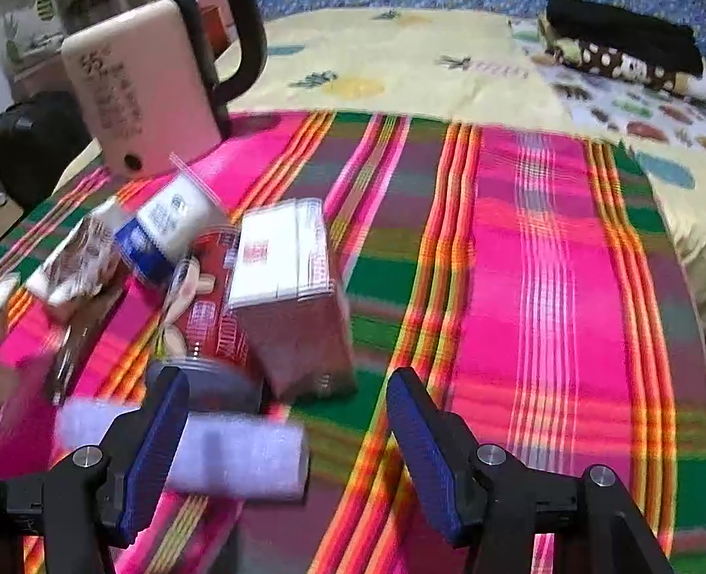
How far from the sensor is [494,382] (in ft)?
0.587

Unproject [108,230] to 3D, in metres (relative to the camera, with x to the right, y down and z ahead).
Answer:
(-0.149, -0.035, 0.216)

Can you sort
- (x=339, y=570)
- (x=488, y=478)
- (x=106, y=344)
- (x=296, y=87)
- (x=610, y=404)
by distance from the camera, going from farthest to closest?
(x=296, y=87), (x=106, y=344), (x=610, y=404), (x=339, y=570), (x=488, y=478)

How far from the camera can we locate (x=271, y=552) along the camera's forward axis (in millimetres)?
132

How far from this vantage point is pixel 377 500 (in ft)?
0.482

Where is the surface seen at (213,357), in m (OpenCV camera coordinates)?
(-0.052, 0.027, 0.145)

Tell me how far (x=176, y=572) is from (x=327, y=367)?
109mm

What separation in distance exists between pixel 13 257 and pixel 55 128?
65.2cm

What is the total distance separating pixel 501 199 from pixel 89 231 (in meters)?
0.274

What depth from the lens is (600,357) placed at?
0.180m

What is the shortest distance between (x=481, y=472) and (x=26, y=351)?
0.889 feet

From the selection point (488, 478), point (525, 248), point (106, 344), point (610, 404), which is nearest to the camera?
point (488, 478)

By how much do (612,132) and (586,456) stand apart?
1.845 feet

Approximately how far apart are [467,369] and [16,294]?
0.321m

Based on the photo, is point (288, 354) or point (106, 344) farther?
point (106, 344)

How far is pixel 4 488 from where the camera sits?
0.178ft

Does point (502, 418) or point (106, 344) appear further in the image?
point (106, 344)

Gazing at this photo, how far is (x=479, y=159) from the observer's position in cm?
30.0

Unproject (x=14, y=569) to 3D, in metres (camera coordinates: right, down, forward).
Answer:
(-0.062, 0.057, 0.043)

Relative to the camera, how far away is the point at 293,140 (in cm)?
35.2

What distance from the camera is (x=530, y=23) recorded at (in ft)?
3.081

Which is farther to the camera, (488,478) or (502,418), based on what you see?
(502,418)

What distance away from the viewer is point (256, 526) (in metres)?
0.140
